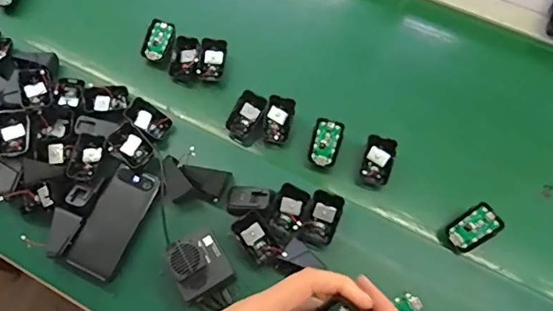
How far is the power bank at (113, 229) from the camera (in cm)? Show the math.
Edge pixels: (145, 172), (89, 274)
Physical size ≈ 16.3 cm
Size in the image = √((145 - 89)² + (274 - 172)²) = 116 px
Focal length ≈ 490 px
Distance from the camera = focal length · physical size / size in the image = 490 · 16.3 / 116 = 68.9 cm
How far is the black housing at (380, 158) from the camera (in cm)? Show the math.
Edge pixels: (384, 137), (371, 187)
Physical size ≈ 7.4 cm
Size in the image = √((384 - 371)² + (187 - 137)²) = 52 px
Distance from the camera = focal length · physical size / size in the image = 490 · 7.4 / 52 = 69.7 cm
